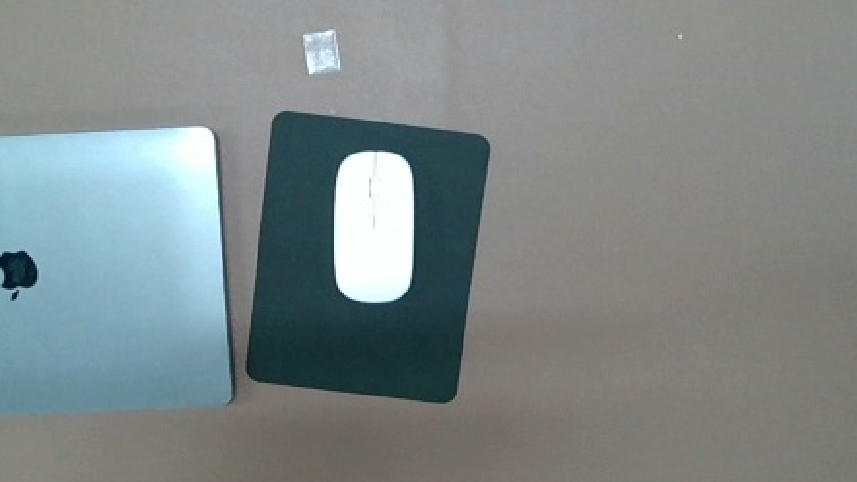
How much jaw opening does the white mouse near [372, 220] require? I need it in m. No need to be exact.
About 0.06m.
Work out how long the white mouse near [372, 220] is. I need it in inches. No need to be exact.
About 4in.
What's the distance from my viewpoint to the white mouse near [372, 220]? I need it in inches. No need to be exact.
About 22in.
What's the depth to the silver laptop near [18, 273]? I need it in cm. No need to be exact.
About 56cm.
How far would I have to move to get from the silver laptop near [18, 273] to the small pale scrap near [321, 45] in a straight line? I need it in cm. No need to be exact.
About 28cm.
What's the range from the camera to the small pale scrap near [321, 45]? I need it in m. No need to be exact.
About 0.55m.
